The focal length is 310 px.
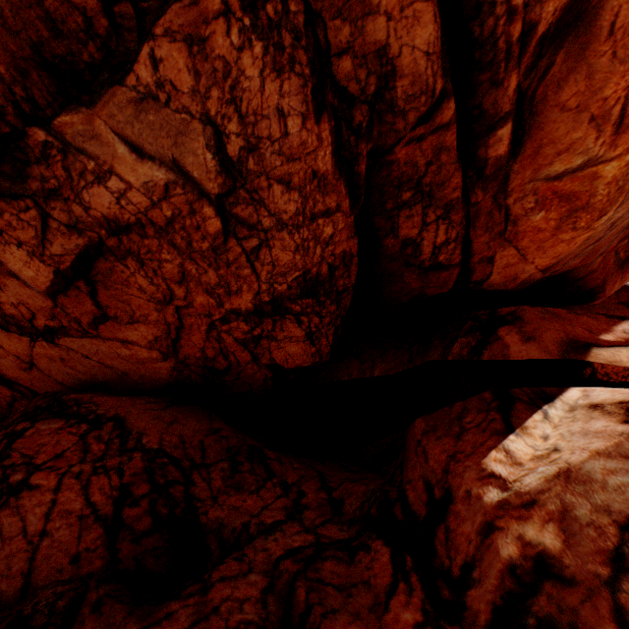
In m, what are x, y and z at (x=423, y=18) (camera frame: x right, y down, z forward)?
(1.57, -4.30, 4.56)

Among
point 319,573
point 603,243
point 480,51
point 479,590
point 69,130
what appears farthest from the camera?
point 603,243

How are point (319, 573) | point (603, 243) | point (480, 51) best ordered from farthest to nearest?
point (603, 243), point (480, 51), point (319, 573)

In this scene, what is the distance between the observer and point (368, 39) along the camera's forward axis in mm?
4836

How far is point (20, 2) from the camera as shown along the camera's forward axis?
5.38 m

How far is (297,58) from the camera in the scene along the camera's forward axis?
5.01m

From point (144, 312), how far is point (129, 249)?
151 centimetres

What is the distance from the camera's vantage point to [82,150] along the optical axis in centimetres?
580

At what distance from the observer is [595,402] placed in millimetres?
4273

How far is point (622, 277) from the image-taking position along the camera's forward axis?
815cm

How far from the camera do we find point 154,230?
20.1 ft

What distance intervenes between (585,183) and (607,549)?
19.1 ft

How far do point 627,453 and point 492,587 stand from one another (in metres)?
1.97

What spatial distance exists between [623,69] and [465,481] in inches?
255

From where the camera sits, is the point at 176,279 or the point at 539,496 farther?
the point at 176,279

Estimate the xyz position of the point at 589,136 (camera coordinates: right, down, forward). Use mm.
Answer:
(4582, -2976, 5246)

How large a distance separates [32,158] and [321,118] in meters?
5.26

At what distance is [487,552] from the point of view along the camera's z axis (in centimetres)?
330

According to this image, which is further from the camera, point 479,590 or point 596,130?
point 596,130

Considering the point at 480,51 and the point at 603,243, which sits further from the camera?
the point at 603,243

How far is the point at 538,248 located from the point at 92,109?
9172 mm

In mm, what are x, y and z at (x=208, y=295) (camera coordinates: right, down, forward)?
(-2304, -418, 6859)

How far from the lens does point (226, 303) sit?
6.95m
